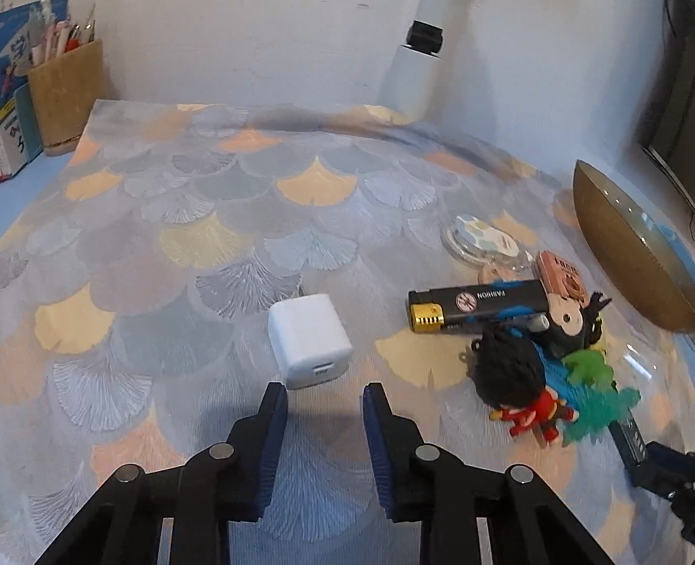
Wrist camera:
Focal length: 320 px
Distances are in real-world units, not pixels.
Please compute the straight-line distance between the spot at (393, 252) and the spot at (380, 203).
4.6 cm
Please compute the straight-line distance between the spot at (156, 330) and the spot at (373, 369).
10.4 cm
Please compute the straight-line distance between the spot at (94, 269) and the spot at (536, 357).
24.1 cm
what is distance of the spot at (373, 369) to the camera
14.1 cm
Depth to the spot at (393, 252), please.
20.0 cm
